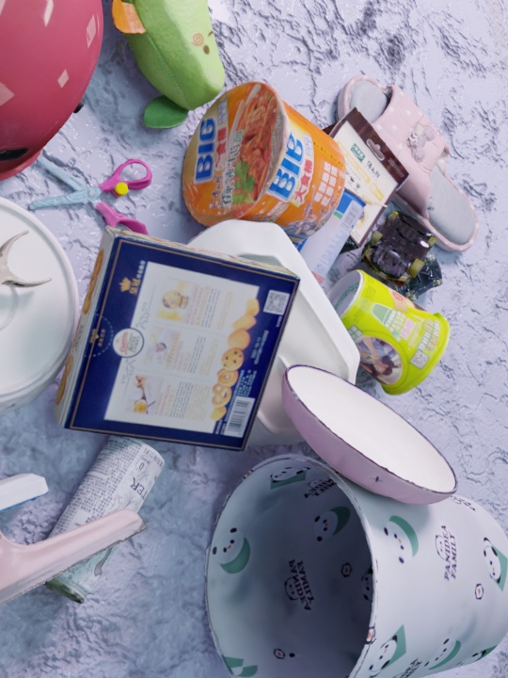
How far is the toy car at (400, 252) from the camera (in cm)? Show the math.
Opposite edges: (369, 238), (440, 283)
Actual size: about 10.0 cm
Size in pixels = sqrt((440 - 369)^2 + (283 - 238)^2) = 84 px
Focal length: about 860 px
Distance = focal length * actual size / size in pixels = 860 * 10.0 / 84 = 102.4 cm
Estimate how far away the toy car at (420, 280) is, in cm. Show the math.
Opposite edges: (402, 294), (438, 262)
Actual size: about 6.1 cm
Size in pixels = sqrt((438 - 402)^2 + (294 - 262)^2) = 48 px
Distance = focal length * actual size / size in pixels = 860 * 6.1 / 48 = 109.3 cm
